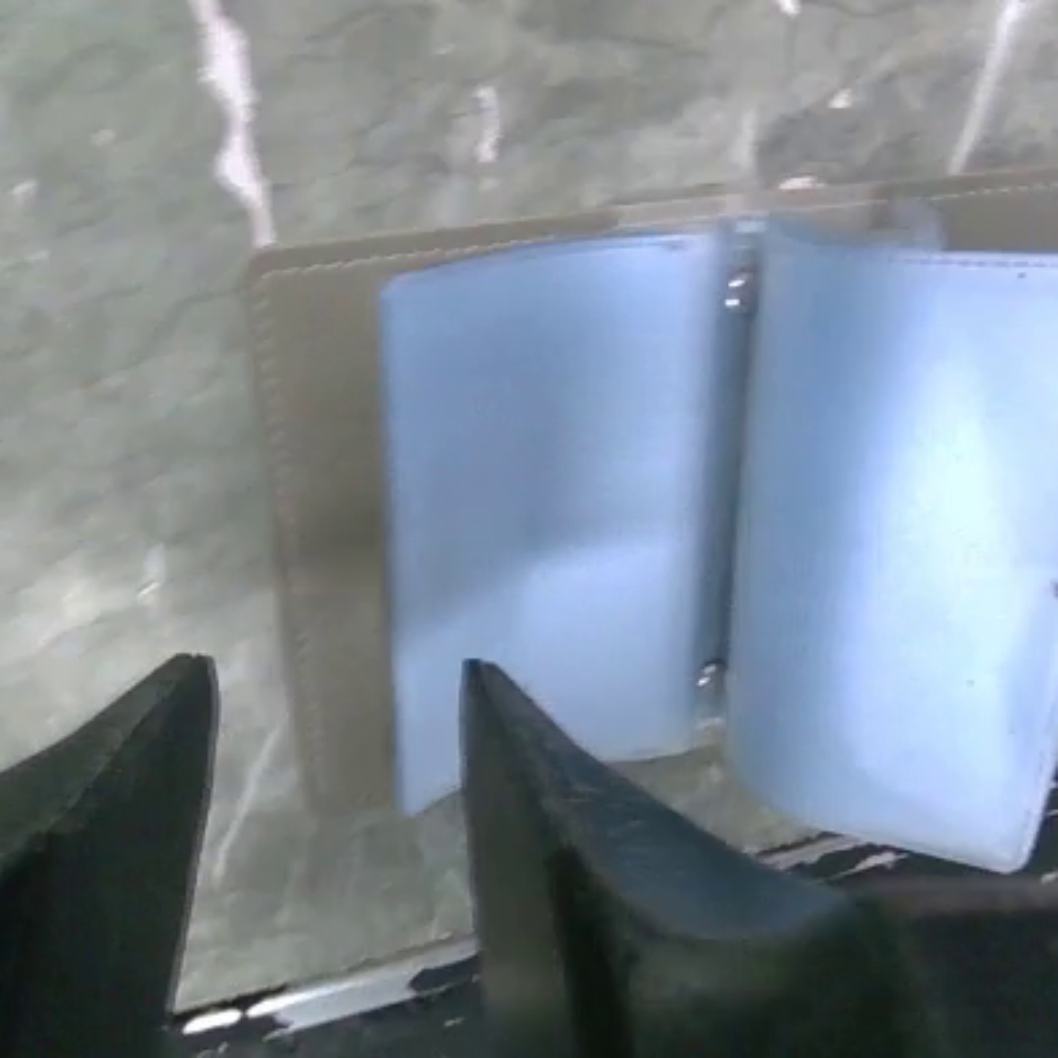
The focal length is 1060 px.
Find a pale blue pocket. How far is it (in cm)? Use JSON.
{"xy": [557, 376], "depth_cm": 16.4}
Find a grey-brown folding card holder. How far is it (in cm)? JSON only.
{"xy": [317, 295], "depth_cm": 16.3}
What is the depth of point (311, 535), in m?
0.179
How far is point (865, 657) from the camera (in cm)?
16.2
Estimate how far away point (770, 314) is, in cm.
15.9
